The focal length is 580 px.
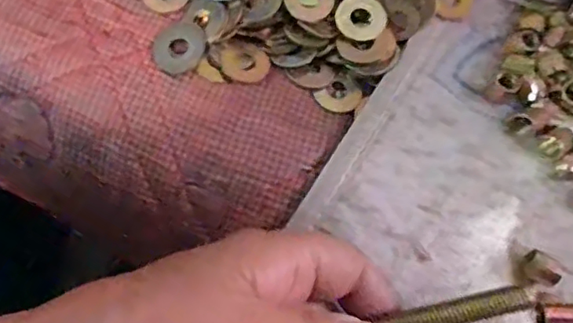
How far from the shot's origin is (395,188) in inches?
10.75

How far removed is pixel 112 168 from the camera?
273 mm

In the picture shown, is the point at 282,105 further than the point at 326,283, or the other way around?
the point at 282,105

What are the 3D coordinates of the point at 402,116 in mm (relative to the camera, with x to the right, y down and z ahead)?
(53, -22, 282)

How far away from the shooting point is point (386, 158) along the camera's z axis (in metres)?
0.28

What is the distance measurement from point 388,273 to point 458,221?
4.2 centimetres

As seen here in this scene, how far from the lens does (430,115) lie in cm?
28.5

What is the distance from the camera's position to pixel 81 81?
0.27 m

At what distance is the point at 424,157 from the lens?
280mm

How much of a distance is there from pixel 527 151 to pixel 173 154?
166mm

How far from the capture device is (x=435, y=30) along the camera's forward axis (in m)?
0.30

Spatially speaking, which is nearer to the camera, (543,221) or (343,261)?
(343,261)

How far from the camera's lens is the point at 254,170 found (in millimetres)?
268

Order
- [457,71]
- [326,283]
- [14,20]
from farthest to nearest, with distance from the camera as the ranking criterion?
[457,71], [14,20], [326,283]

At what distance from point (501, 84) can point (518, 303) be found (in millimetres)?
114

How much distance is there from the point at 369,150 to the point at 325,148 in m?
0.02

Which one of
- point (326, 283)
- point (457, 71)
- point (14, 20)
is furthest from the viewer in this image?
point (457, 71)

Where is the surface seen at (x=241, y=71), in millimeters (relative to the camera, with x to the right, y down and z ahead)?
(-23, -44, 283)

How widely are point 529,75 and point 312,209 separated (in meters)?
0.13

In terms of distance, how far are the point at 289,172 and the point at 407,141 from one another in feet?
0.19

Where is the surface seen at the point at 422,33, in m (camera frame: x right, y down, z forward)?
(0.066, -0.065, 0.299)

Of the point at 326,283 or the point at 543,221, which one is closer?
the point at 326,283

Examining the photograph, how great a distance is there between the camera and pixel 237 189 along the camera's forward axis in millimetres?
266
